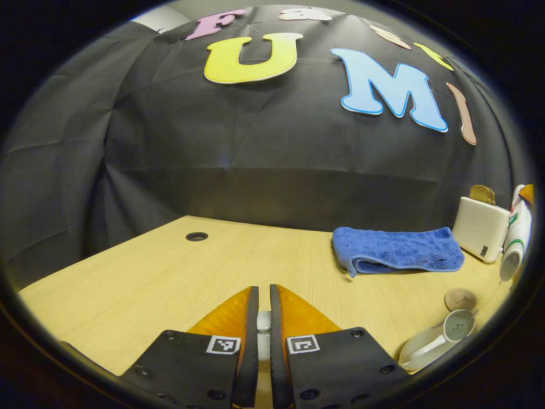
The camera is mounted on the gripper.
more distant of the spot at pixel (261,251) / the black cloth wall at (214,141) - The black cloth wall at (214,141)
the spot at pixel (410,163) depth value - 38.4 centimeters
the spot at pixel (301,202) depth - 47.6 centimeters
